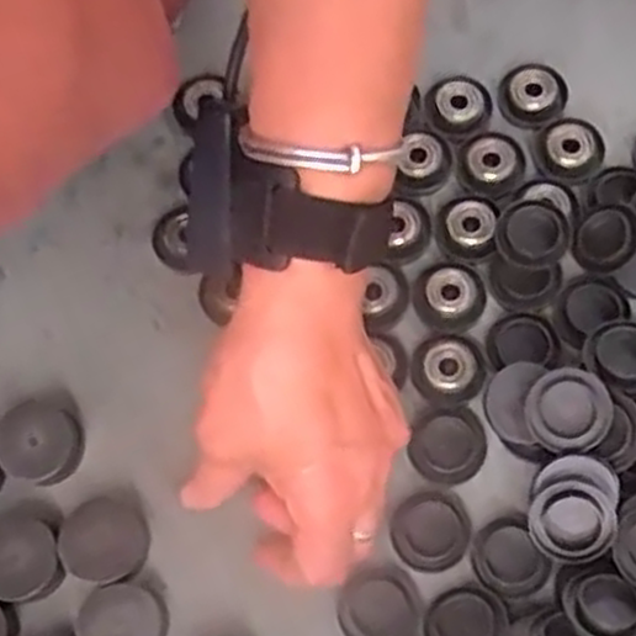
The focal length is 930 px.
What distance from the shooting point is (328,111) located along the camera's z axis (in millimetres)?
302

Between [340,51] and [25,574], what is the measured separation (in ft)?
0.784

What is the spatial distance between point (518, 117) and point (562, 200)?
5.2cm

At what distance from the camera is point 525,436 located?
1.212 feet

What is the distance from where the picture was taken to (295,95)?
305mm

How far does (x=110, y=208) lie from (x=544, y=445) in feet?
0.757

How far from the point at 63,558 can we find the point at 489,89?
0.286m

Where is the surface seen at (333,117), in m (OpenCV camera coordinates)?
(0.005, -0.064, 0.303)

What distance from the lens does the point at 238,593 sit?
374 millimetres

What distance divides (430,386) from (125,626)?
157 millimetres

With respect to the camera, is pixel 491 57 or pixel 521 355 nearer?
pixel 521 355

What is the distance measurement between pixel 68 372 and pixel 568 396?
219 millimetres

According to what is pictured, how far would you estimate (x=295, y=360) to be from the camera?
33.1 centimetres

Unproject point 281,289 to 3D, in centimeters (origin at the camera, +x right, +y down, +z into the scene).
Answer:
(-1.2, -1.0, 32.4)

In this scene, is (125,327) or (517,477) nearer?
(517,477)

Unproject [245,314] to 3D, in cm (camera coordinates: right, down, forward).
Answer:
(-2.5, -0.1, 33.1)

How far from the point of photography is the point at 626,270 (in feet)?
1.298

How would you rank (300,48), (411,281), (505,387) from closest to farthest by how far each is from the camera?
1. (300,48)
2. (505,387)
3. (411,281)

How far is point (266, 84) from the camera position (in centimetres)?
31.2

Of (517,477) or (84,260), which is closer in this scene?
(517,477)

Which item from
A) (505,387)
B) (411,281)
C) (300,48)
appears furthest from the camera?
(411,281)

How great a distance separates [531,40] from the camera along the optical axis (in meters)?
0.453

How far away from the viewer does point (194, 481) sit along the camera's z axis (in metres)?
0.379
